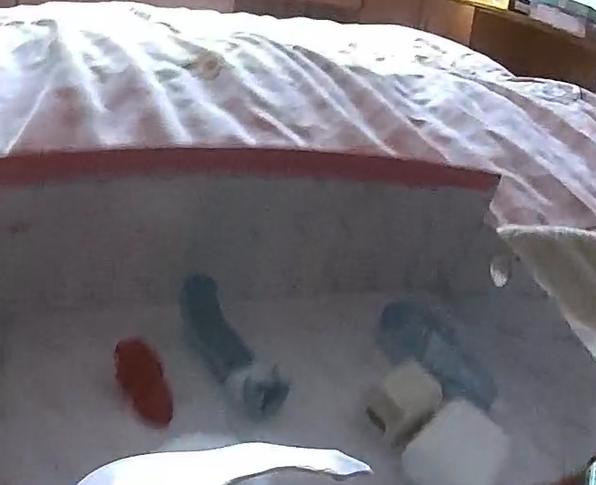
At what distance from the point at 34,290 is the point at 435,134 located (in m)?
0.427

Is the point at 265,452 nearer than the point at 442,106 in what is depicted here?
Yes

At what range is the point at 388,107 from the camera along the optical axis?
1.822 feet

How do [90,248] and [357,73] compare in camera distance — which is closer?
[90,248]

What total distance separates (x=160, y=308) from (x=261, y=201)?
76mm

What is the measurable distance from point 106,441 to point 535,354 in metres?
0.233

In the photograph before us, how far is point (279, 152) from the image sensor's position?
0.259 m

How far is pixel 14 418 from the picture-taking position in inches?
8.01

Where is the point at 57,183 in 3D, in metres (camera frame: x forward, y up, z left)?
(0.225, 0.028, 0.101)

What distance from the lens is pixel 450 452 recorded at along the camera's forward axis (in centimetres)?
22.6

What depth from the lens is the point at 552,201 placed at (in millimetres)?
510

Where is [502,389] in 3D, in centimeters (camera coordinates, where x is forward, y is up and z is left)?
(29.5, -7.5, -11.9)

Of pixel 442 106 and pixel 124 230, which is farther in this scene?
pixel 442 106

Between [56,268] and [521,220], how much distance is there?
0.380 metres

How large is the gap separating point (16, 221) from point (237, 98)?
0.998 feet

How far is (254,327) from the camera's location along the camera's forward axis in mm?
287

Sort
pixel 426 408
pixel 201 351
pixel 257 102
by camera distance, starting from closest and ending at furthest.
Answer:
pixel 426 408, pixel 201 351, pixel 257 102

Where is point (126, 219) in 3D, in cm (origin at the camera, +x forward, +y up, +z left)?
(25.0, 1.2, 7.8)

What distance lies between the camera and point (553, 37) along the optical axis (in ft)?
7.366

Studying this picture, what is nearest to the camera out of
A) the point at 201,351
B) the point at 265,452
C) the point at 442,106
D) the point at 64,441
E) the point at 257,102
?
the point at 265,452

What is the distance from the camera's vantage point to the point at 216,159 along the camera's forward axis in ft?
0.820

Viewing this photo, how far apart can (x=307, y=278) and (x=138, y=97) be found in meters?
0.239

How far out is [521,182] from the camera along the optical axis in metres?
0.513
